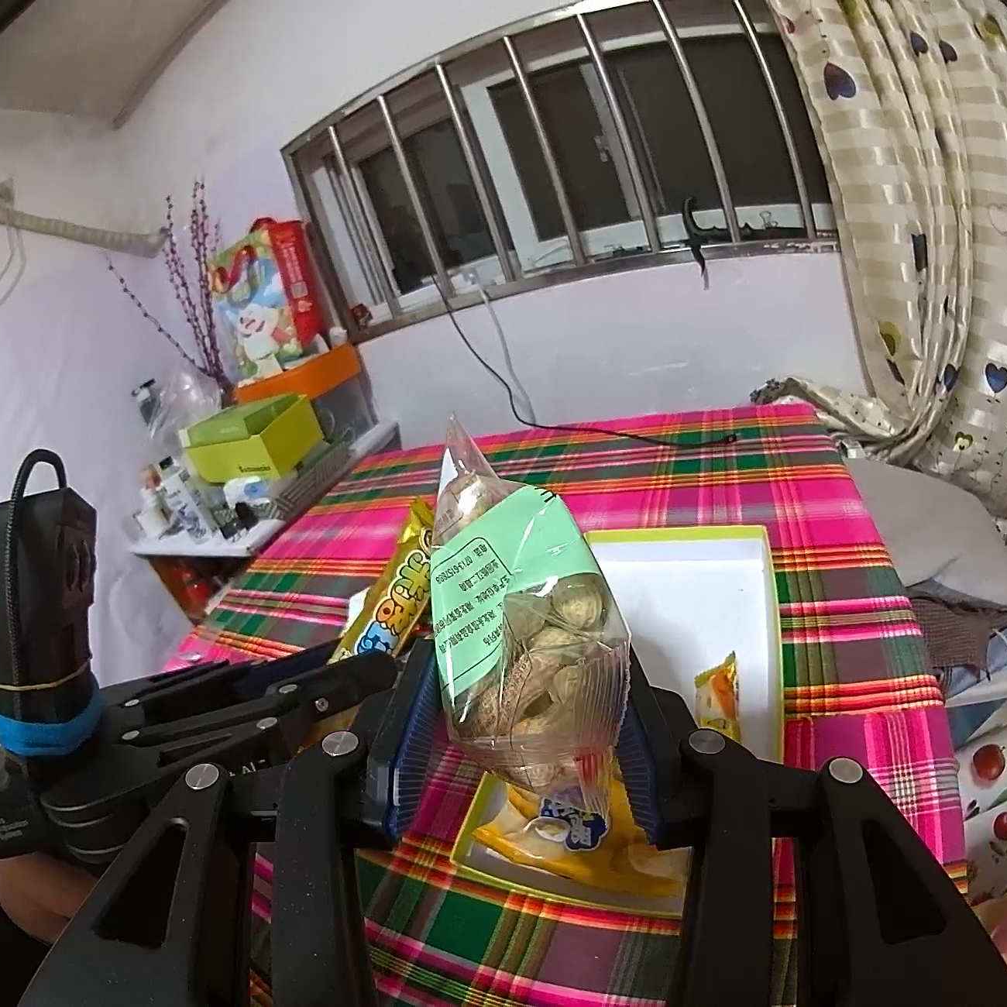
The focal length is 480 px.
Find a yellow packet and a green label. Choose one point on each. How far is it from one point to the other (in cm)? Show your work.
Yellow packet: pixel (596, 851), depth ≈ 17.5 cm
Green label: pixel (527, 540), depth ≈ 12.2 cm
Offset in the image plane ≈ 14.5 cm
Depth offset = 17.5 - 12.2 = 5.3 cm
Straight-line distance = sqrt(offset in the image plane^2 + depth offset^2) = sqrt(14.5^2 + 5.3^2) = 15.4 cm
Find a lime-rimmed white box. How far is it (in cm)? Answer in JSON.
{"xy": [695, 592], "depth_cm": 34.3}
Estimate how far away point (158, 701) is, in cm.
14.1
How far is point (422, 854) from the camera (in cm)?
22.9
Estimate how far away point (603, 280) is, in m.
0.747
